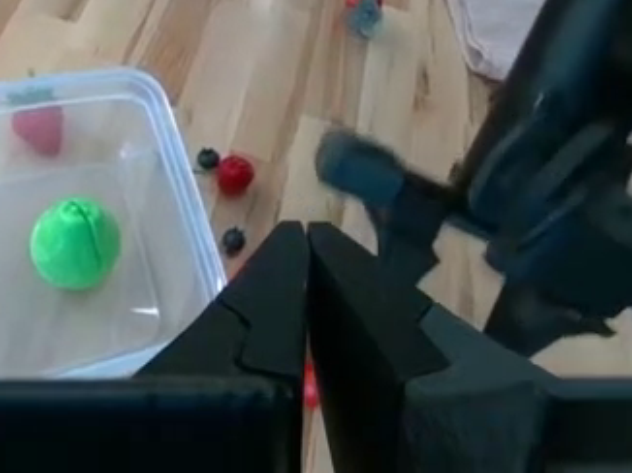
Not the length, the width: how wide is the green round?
5.0 centimeters

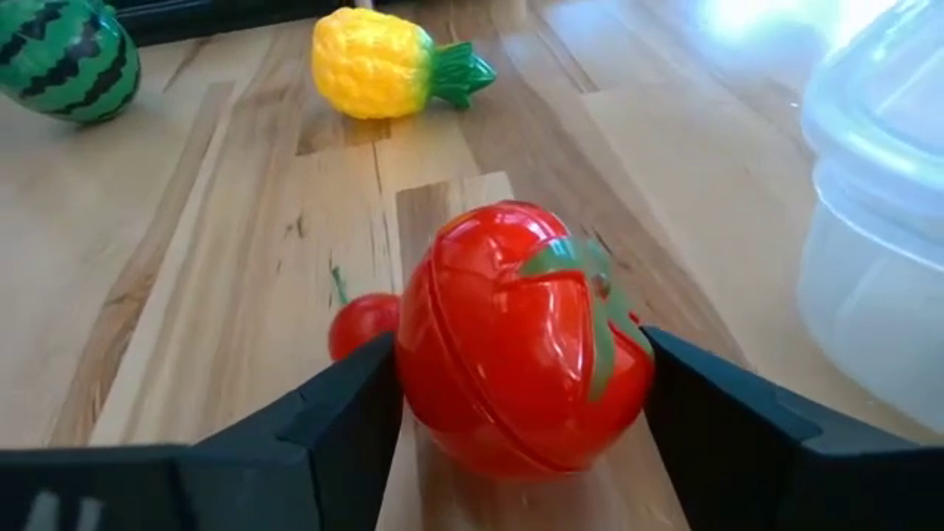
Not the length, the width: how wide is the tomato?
4.4 centimeters

